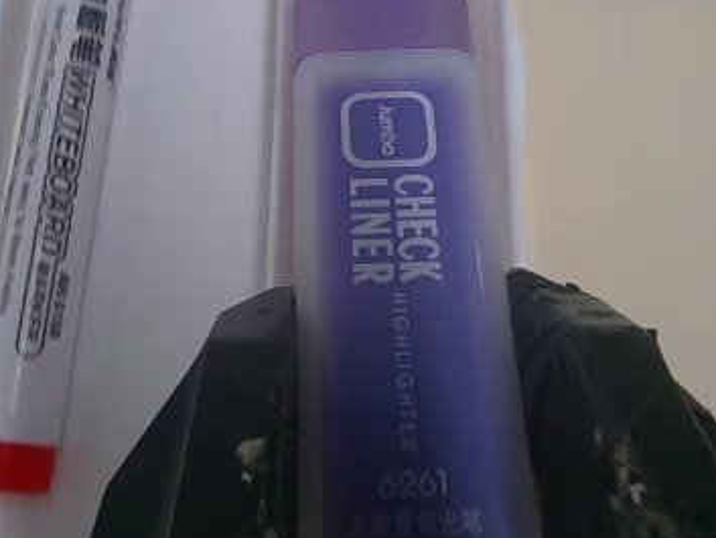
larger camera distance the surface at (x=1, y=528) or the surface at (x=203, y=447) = The surface at (x=1, y=528)
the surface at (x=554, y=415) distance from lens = 7.7 cm
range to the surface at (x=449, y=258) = 8.7 cm
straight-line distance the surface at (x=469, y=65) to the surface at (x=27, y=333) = 7.5 cm
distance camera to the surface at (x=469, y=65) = 10.4 cm
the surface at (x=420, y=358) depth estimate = 8.1 cm
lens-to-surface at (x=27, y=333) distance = 11.9 cm
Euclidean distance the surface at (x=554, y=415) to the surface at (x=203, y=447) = 3.3 cm
